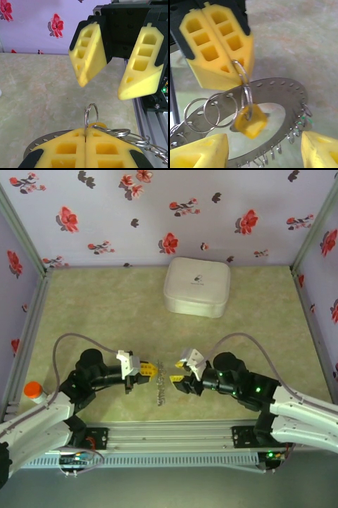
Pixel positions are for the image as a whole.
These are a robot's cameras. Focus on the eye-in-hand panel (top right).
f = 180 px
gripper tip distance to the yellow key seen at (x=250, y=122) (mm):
38
